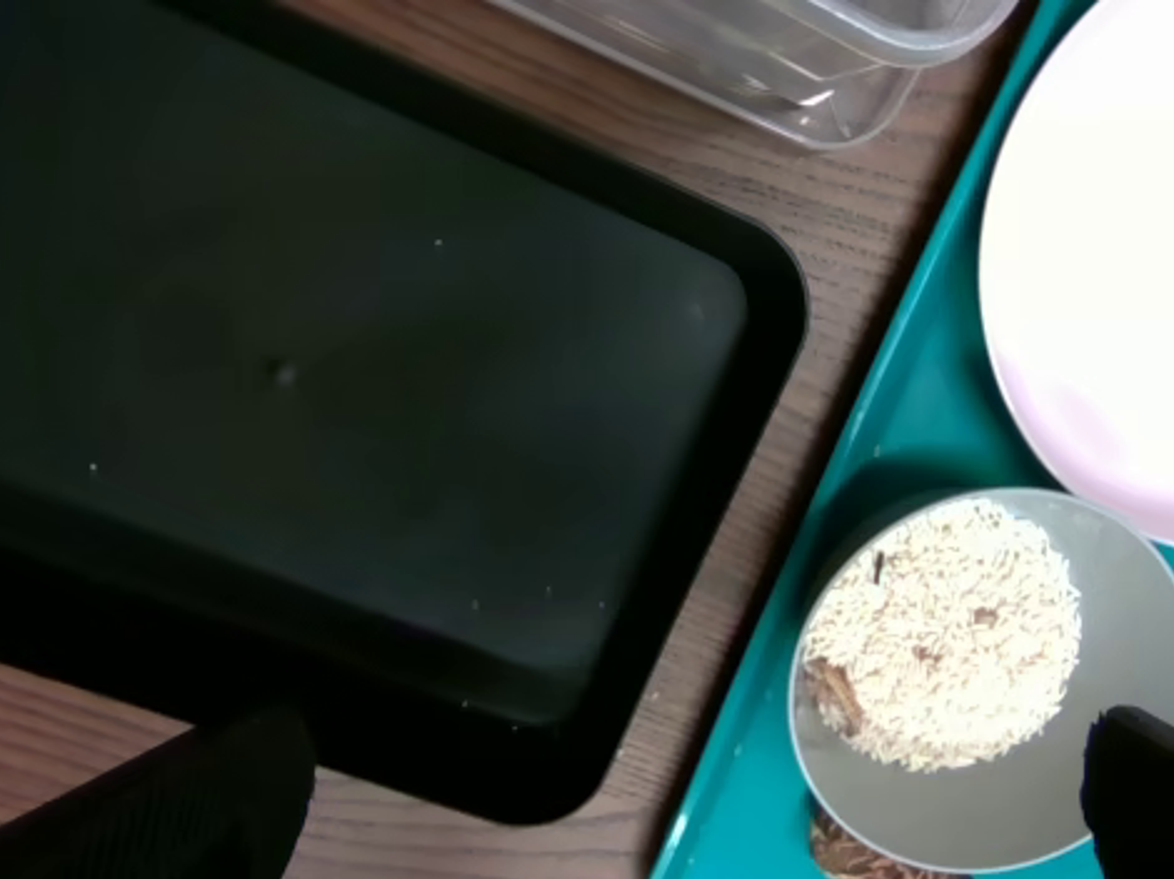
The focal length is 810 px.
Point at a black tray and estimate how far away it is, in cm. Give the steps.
Location: (253, 508)
Edges: (177, 715), (388, 58)
Size in the image = √((388 − 177)² + (715 − 58)²) = 690 px
Actual size ≈ 19.4 cm
Depth = focal length × actual size ÷ size in the image = 810 × 19.4 ÷ 690 = 22.8 cm
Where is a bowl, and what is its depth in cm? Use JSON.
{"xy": [975, 820], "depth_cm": 25.6}
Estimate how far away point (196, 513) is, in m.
0.249
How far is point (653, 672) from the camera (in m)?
0.252
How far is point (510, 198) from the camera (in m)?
0.237
